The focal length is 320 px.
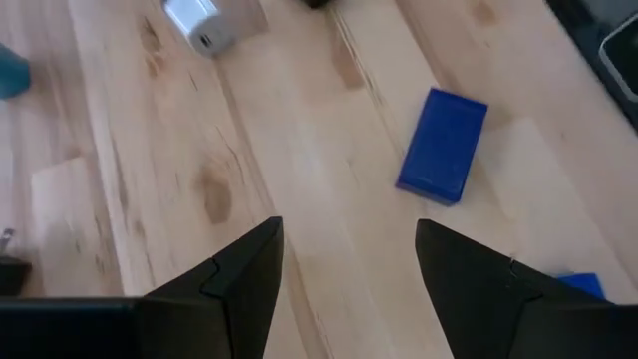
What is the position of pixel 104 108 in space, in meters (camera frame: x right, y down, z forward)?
(-0.144, -0.049, 0.212)

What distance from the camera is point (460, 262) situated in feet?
0.260

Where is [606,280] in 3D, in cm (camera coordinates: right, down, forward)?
(15.1, 5.2, 16.9)

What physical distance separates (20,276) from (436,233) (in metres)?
0.225

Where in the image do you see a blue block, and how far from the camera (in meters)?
(443, 145), 0.177 meters

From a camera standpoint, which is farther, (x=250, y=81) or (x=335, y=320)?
(x=250, y=81)

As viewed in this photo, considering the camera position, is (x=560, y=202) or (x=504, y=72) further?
(x=504, y=72)

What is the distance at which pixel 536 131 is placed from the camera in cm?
19.2

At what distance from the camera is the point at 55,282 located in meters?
0.184

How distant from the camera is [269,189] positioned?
0.193m

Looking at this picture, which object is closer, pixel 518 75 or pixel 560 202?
pixel 560 202

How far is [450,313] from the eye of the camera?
8.5 cm

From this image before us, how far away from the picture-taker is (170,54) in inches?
8.68

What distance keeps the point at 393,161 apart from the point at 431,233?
103 mm

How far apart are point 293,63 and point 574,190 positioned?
0.186 meters

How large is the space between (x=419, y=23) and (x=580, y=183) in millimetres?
140

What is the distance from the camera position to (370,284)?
0.176 metres

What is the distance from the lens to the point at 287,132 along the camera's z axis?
20.2 cm
